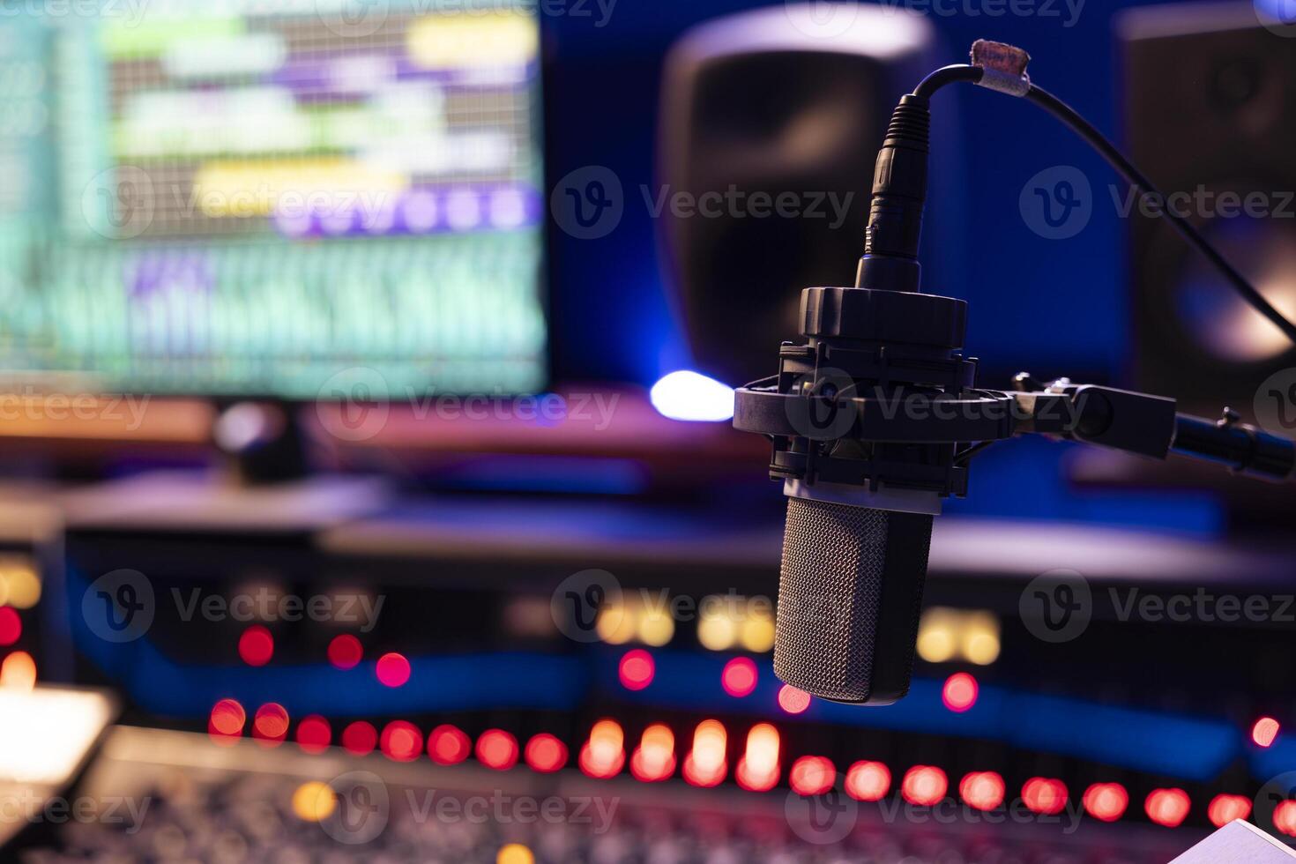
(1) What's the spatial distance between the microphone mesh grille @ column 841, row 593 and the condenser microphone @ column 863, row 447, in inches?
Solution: Around 2.1 in.
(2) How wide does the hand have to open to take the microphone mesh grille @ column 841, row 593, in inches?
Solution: Around 2.0 in.
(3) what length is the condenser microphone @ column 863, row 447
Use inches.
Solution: Around 8.6 in.
